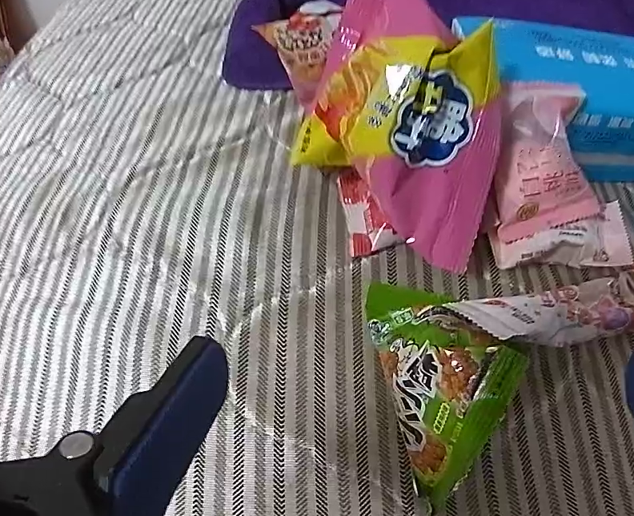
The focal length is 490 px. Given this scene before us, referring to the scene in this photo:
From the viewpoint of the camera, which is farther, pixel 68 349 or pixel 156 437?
pixel 68 349

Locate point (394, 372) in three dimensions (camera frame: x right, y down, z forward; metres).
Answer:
(0.026, 0.040, 0.167)

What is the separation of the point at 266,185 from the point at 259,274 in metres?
0.055

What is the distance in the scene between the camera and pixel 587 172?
243 millimetres

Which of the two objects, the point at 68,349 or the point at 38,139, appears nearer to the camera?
the point at 68,349

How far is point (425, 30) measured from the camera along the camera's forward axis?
176mm

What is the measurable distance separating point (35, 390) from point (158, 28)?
0.295m

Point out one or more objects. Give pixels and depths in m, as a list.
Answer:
- big pink bag [417,110]: 0.177 m
- green packet [449,382]: 0.146 m
- striped table cover [97,222]: 0.248 m
- pale printed packet [577,306]: 0.176 m
- small pink packet [545,174]: 0.196 m

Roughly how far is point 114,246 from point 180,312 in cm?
5.5

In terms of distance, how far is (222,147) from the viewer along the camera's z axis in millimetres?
277

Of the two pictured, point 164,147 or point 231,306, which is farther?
point 164,147

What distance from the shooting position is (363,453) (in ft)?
0.591

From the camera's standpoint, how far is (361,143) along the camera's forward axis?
18.6 cm

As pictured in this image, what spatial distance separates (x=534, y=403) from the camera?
0.185m

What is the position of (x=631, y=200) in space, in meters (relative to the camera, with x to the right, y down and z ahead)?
(0.181, -0.031, 0.243)

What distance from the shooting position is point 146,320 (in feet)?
0.710

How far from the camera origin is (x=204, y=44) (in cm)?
34.2
